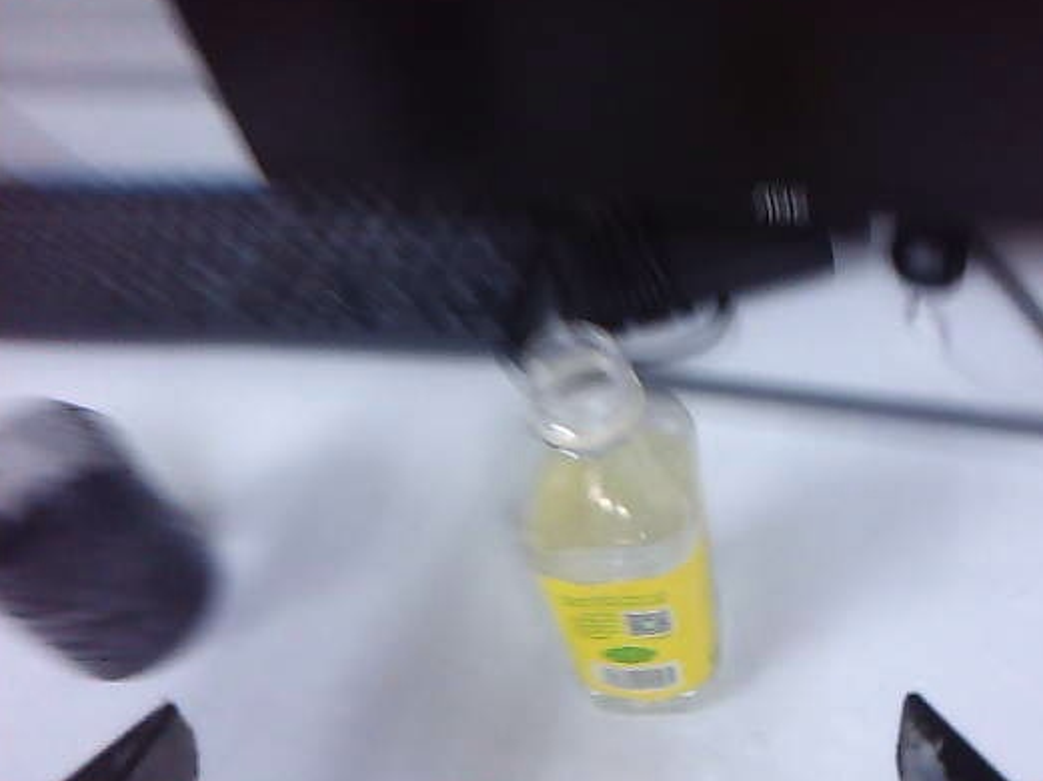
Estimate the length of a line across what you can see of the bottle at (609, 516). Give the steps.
True span: about 5.5 cm
Edge pixels: (525, 528), (700, 504)
Apparent span = sqrt((700 - 525)^2 + (528 - 504)^2) = 177 px
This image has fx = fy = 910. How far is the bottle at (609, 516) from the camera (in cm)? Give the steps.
Depth = focal length * true span / apparent span = 910 * 5.5 / 177 = 28.3 cm
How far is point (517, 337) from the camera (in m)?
0.474
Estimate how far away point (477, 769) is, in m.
0.356
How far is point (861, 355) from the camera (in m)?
0.469
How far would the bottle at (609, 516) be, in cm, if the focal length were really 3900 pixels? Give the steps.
Depth = focal length * true span / apparent span = 3900 * 5.5 / 177 = 121.2 cm
